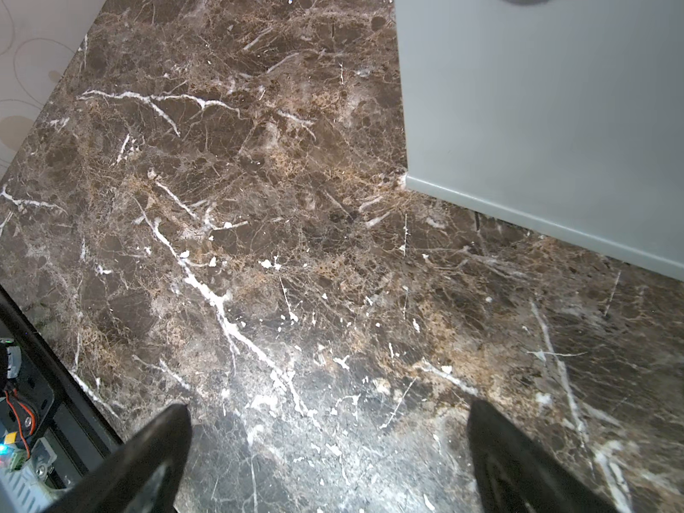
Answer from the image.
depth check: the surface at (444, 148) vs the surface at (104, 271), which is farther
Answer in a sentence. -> The surface at (104, 271) is deeper.
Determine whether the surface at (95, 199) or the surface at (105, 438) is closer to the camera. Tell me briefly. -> Looks like the surface at (105, 438).
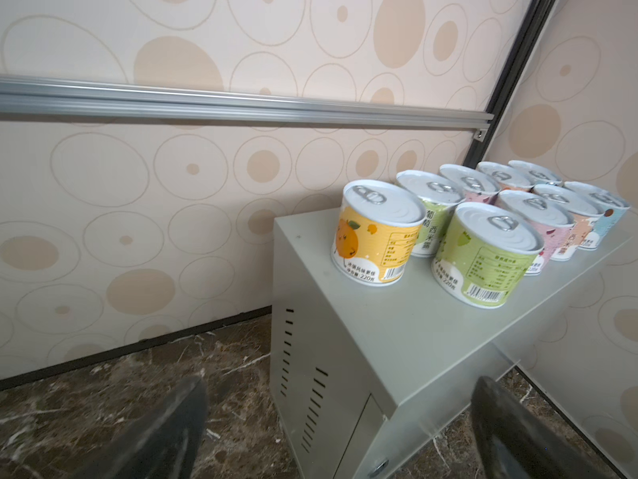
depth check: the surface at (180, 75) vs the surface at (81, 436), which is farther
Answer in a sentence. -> The surface at (81, 436) is deeper.
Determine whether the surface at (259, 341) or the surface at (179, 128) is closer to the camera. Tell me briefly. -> Looks like the surface at (179, 128).
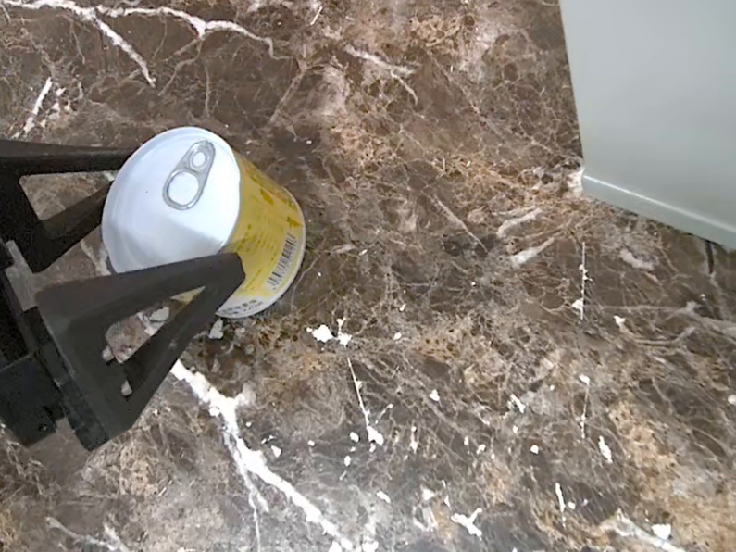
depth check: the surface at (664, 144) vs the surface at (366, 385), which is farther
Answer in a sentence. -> The surface at (366, 385) is deeper.
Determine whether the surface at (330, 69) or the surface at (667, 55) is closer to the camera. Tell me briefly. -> Looks like the surface at (667, 55).
